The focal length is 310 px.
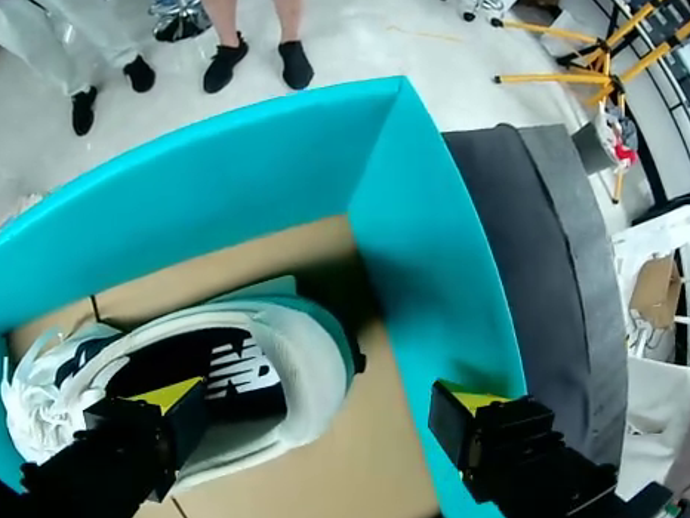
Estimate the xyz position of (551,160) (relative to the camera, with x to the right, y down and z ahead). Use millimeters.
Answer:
(228, -109, 275)

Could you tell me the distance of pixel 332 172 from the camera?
0.473 feet

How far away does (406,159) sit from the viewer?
0.11 m

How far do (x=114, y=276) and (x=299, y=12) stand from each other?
114.3 centimetres

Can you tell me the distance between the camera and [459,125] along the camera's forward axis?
1174mm

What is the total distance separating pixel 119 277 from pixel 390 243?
0.18 metres

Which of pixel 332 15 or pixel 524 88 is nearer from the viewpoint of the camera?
pixel 332 15

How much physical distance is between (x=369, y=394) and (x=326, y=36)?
1.46 meters

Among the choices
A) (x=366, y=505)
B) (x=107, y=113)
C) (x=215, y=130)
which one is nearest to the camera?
(x=215, y=130)

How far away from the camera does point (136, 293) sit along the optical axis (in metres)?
0.19

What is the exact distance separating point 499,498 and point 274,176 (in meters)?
0.14

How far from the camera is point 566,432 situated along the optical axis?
0.23 metres

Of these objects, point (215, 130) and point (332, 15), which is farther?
point (332, 15)

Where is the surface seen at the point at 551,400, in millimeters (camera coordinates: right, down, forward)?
(209, 136, 236)

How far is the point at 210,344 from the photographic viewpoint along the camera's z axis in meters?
0.15

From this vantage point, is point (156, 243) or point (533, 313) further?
point (533, 313)

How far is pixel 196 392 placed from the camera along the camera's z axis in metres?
0.09

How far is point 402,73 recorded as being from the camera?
3.848ft

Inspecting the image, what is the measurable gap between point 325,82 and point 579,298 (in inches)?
46.58

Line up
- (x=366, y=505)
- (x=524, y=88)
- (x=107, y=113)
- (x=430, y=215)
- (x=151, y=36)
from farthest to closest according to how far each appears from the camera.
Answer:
(x=524, y=88) → (x=151, y=36) → (x=107, y=113) → (x=366, y=505) → (x=430, y=215)

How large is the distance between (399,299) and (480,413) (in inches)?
4.00

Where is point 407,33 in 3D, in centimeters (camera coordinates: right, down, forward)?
(33.4, -111.7, 122.5)

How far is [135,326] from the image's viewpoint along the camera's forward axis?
0.19m
